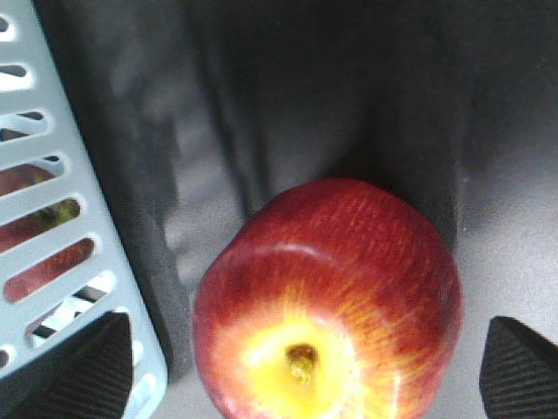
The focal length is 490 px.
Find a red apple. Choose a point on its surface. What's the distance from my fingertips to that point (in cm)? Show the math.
Where the fingertips would meet: at (313, 358), depth ≈ 12.0 cm
Red apple: at (327, 310), depth ≈ 11.9 cm
Ahead = object depth − fingertip depth = 11.9 − 12.0 = -0.1 cm
Right of the fingertips ≈ 0.3 cm
Down from the fingertips ≈ -1.2 cm
Straight-line distance = √(ahead² + right² + down²) = √((-0.1)² + 0.3² + (-1.2)²) = 1.2 cm
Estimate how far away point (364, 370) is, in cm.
12.2
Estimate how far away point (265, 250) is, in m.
0.127
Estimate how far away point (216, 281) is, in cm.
13.3
